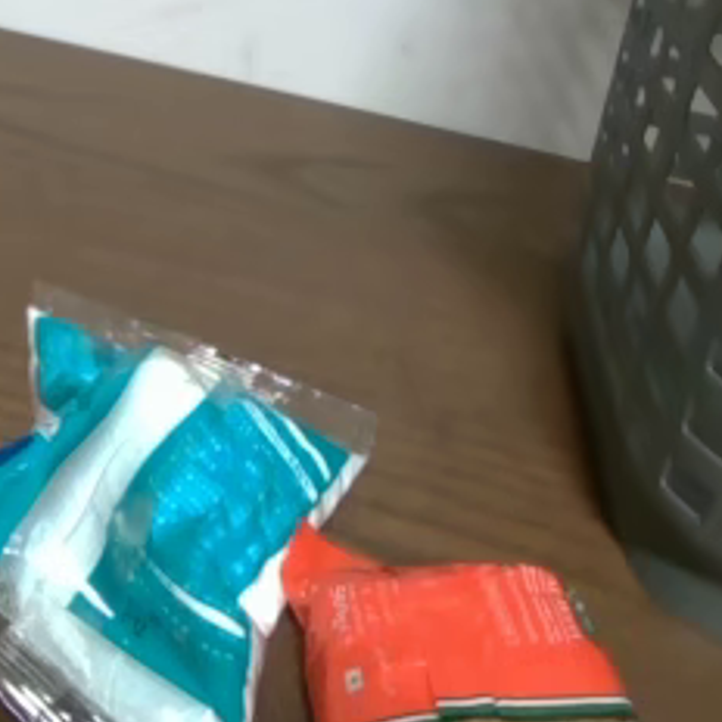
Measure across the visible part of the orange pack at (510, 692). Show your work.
Physical size ≈ 7.9 cm
Edges: (309, 692), (627, 692)
Apparent size = 627 - 309 = 318 px
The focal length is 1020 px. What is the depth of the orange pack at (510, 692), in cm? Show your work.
Distance = focal length · physical size / apparent size = 1020 · 7.9 / 318 = 25.3 cm
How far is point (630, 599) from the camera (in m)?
0.326
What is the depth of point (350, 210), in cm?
50.3
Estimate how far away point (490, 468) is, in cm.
36.6
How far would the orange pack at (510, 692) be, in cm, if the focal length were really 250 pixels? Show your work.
Distance = focal length · physical size / apparent size = 250 · 7.9 / 318 = 6.2 cm
